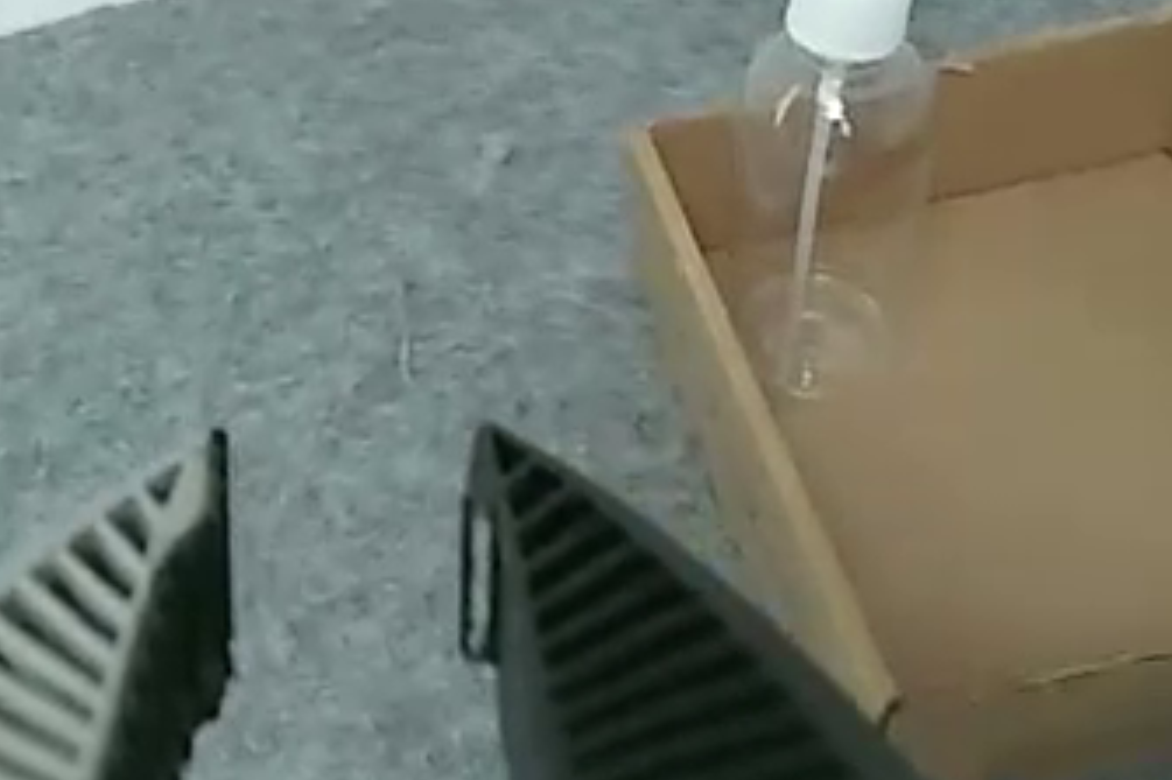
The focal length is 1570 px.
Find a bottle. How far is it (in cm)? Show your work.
Pixel: (834, 134)
Edges: (745, 103), (927, 116)
Size in pixels = √((927 - 745)² + (116 - 103)²) = 182 px
Real size ≈ 3.6 cm
Distance from the camera = focal length · real size / size in pixels = 1570 · 3.6 / 182 = 31.1 cm
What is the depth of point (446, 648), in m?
0.327
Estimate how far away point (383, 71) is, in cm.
44.6
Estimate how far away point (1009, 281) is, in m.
0.380
